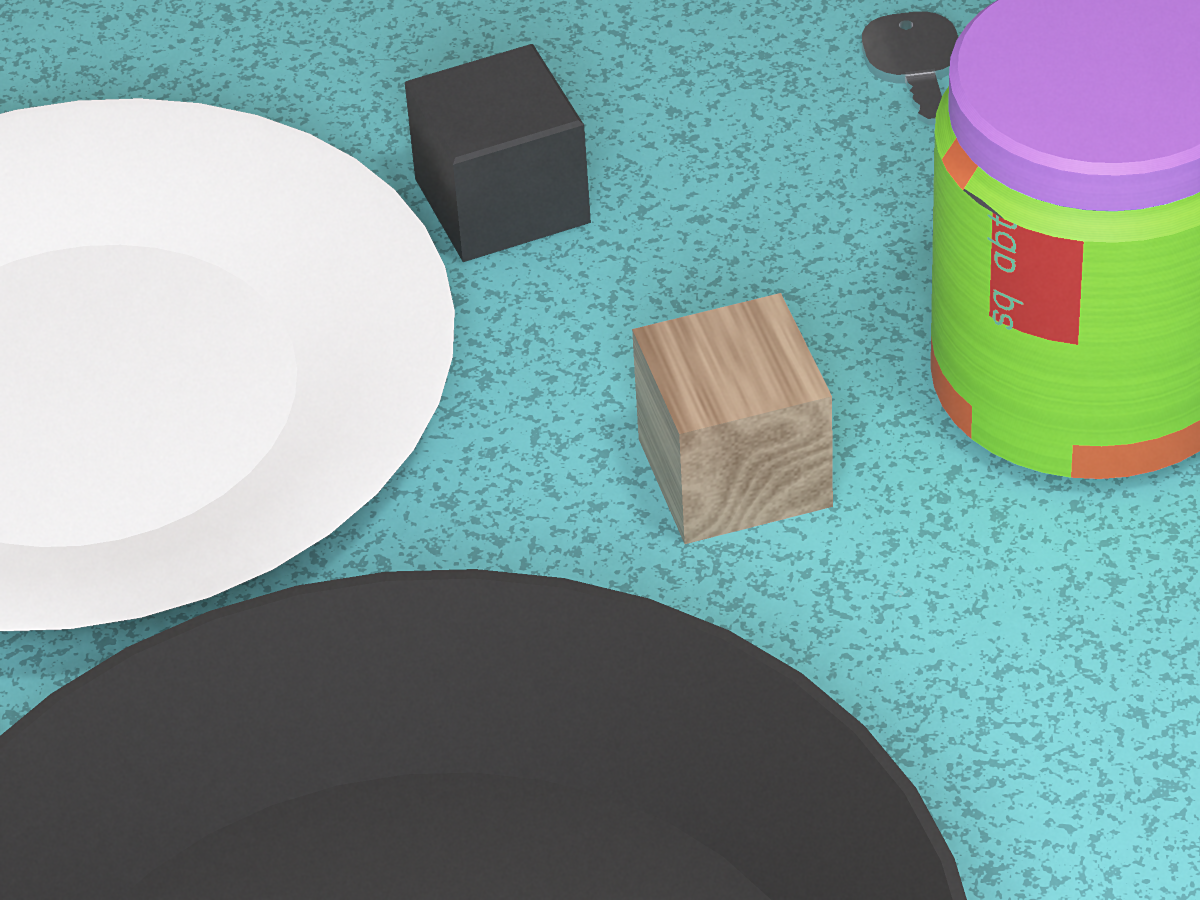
d(the block at pixel <498, 152>, the key at pixel <911, 55>) (centimetres): 13.7
closer: the block at pixel <498, 152> or the spot at <1098, 895>: spot at <1098, 895>
depth separation the spot at <1177, 369> to the key at pixel <911, 55> (centimetres): 14.4
farther one between the spot at <822, 387> and the spot at <691, 87>: spot at <691, 87>
depth to the spot at <928, 134> (centimetres): 106.1
viewer distance to the spot at <825, 107> (centimetres): 107.1
the spot at <476, 549> distance from lens (centimetres): 96.0
